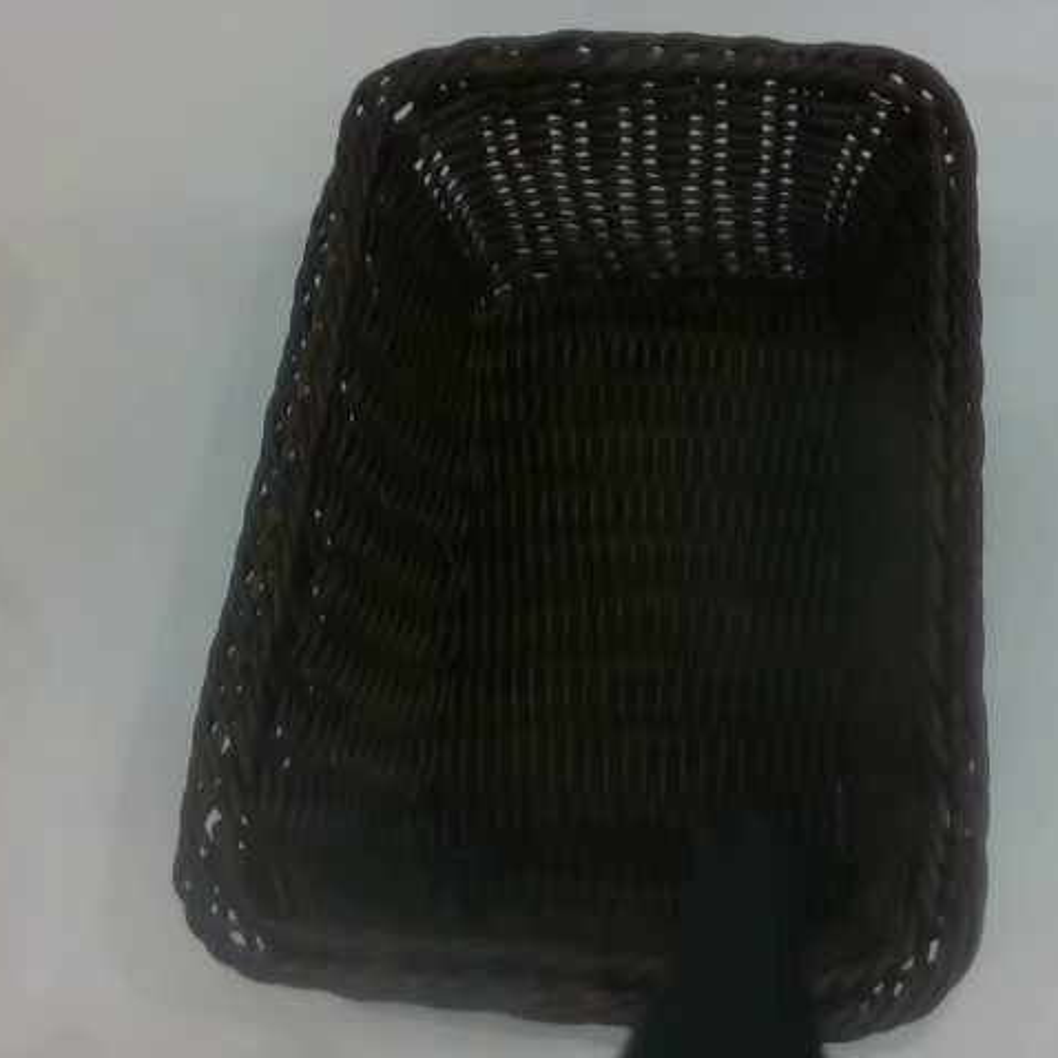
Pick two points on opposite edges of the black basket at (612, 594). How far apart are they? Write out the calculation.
Real span ≈ 20.0 cm
Opposite edges: (248, 499), (981, 553)
Span in the image = √((981 - 248)² + (553 - 499)²) = 735 px
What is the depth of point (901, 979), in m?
0.30
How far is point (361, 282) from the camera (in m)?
0.42
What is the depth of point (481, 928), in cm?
32.8
